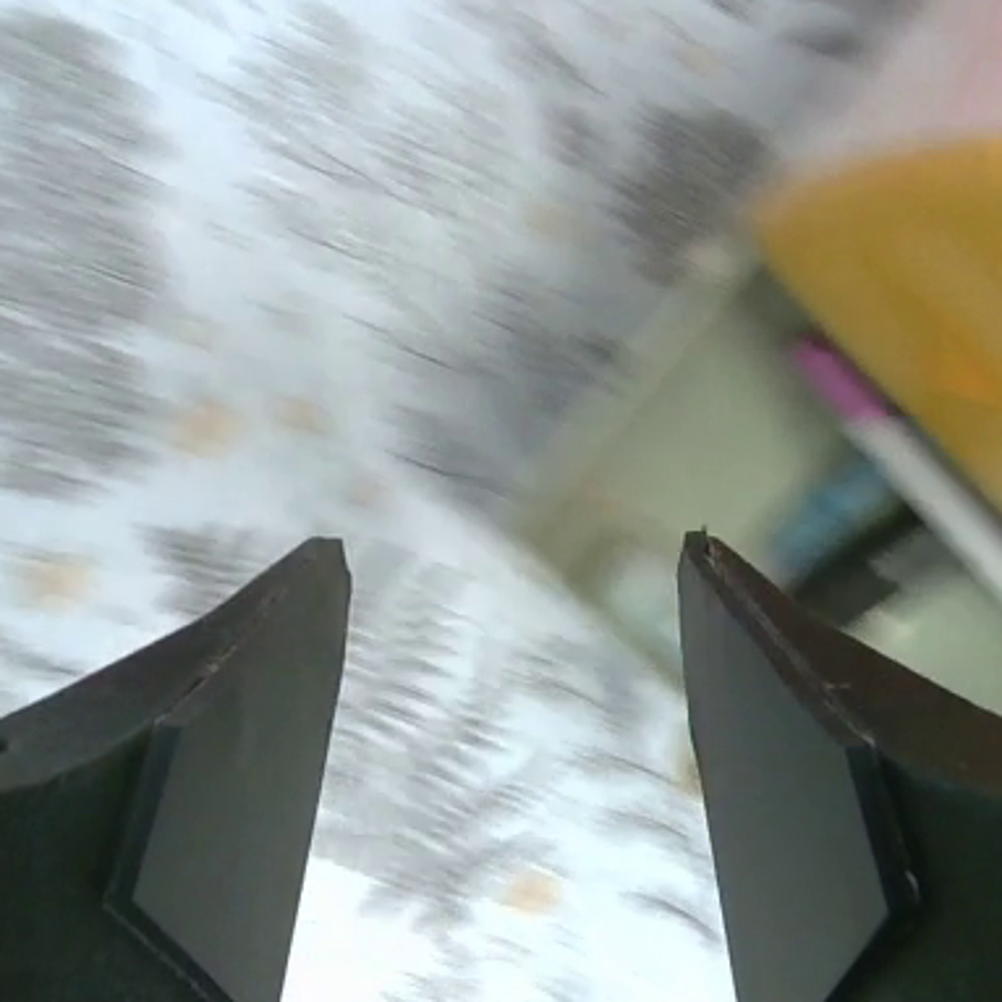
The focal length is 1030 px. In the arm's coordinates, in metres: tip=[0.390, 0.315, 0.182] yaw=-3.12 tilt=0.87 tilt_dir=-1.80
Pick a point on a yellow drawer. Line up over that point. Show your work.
Yellow drawer: at (971, 325)
Where the gripper would land: (366, 471)
Gap right in the picture ≈ 0.103 m
Gap up in the picture ≈ 0.037 m
Picture right, in the arm's axes = (cos(yaw), sin(yaw)) = (cos(-3.12), sin(-3.12)) = (-1.000, -0.022)
Picture up, in the arm's axes = (-sin(yaw), cos(yaw)) = (0.022, -1.000)
Move = gap right × picture right + gap up × picture up = 0.103 × (-1.000, -0.022) + 0.037 × (0.022, -1.000) = (-0.102, -0.039) m
Goal = tip + move = (0.390, 0.315) + (-0.102, -0.039) = (0.288, 0.276) m
Length of the move = √((-0.102)² + (-0.039)²) = 0.109 m
Lined up before moving (within 0.02 m)? 0.109 ≥ 0.02, so no
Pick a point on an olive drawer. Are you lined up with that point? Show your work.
Olive drawer: at (731, 477)
Where the gripper would land: (366, 471)
Gap right in the picture ≈ 0.119 m
Gap up in the picture ≈ -0.006 m
Picture right, in the arm's axes = (cos(yaw), sin(yaw)) = (cos(-3.12), sin(-3.12)) = (-1.000, -0.022)
Picture up, in the arm's axes = (-sin(yaw), cos(yaw)) = (0.022, -1.000)
Move = gap right × picture right + gap up × picture up = 0.119 × (-1.000, -0.022) + (-0.006) × (0.022, -1.000) = (-0.119, 0.003) m
Goal = tip + move = (0.390, 0.315) + (-0.119, 0.003) = (0.271, 0.318) m
Length of the move = √((-0.119)² + 0.003²) = 0.119 m
Lined up (within 0.02 m)? 0.119 ≥ 0.02, so no
